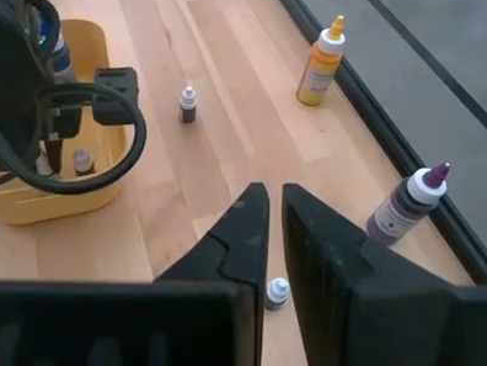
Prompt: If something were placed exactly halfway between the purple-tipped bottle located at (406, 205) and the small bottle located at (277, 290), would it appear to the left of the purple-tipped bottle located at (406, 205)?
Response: Yes.

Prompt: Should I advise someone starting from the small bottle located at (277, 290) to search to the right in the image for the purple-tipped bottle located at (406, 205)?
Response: Yes.

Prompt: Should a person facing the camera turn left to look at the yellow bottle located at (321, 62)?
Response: Yes.

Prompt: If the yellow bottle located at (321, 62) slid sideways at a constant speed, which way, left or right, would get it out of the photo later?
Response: Left.

